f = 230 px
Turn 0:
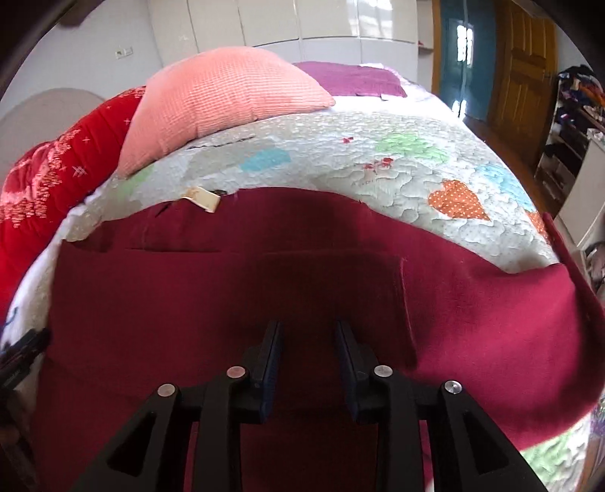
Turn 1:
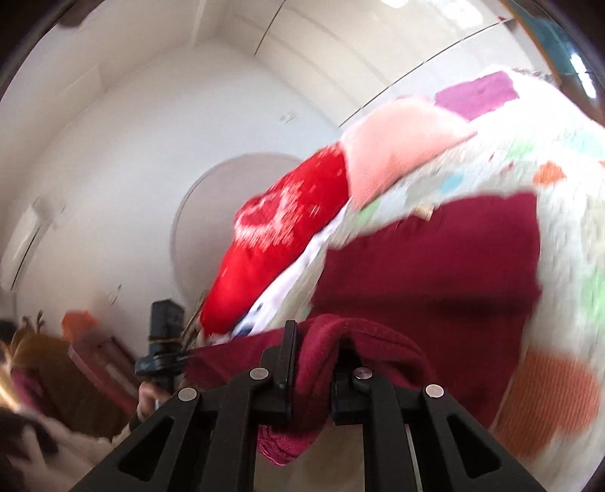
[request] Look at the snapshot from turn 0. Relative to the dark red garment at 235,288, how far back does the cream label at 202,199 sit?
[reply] Just about 62 millimetres.
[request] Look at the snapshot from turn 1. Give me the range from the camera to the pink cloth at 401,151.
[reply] I'd estimate 490 millimetres.
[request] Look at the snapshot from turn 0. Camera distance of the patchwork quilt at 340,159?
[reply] Approximately 229 millimetres.
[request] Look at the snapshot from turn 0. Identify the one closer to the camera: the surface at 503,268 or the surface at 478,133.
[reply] The surface at 503,268 is closer to the camera.
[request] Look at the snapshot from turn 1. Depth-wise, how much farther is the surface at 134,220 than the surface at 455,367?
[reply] 1250 millimetres, approximately.
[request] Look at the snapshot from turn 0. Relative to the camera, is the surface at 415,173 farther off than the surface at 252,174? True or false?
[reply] False.
